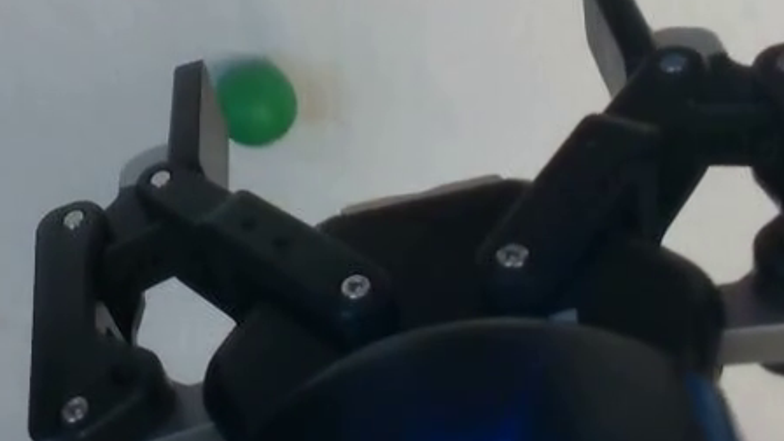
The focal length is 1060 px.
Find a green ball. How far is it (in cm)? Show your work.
Position in the image: (256, 95)
Endpoints: (247, 62), (270, 143)
Size in pixels = √((270 − 247)² + (143 − 62)²) = 84 px
True size ≈ 4.2 cm
Distance = focal length × true size ÷ size in pixels = 1060 × 4.2 ÷ 84 = 53.0 cm
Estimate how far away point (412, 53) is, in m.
0.536
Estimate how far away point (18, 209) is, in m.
0.628
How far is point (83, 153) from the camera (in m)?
0.594
